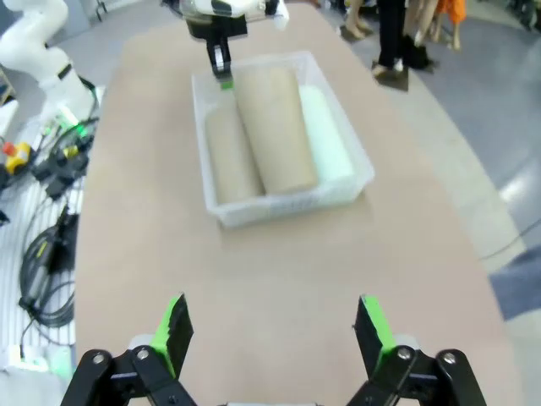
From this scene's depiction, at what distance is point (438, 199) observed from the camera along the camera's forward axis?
0.425 m

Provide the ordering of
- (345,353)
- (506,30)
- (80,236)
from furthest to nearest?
(506,30) > (80,236) > (345,353)

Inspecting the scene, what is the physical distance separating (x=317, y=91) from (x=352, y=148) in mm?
133

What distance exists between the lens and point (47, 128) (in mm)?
707

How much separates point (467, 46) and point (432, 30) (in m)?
0.399

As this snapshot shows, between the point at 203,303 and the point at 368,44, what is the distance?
97.81 inches

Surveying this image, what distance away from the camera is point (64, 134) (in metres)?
0.715

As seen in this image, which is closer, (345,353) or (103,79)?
(345,353)

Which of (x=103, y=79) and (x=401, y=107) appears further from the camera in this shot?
(x=103, y=79)

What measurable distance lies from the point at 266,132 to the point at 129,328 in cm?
30.8

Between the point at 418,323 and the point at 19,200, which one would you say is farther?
the point at 19,200

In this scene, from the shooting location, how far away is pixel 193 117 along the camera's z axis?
0.542 meters

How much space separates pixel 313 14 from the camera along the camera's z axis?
750mm

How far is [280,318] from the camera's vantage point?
0.358m

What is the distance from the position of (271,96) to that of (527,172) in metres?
1.969

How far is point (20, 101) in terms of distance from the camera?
89.28 inches

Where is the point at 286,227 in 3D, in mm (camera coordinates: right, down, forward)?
(20, 17, 419)

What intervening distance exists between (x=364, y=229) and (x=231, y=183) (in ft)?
0.626

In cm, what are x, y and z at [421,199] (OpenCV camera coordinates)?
(22.7, -2.3, 42.7)

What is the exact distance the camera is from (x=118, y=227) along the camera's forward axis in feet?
1.427

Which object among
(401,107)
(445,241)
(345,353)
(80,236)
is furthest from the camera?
(401,107)

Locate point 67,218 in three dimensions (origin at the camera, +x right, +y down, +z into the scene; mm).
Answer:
(-464, 10, 591)

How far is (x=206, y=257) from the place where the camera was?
0.404 meters
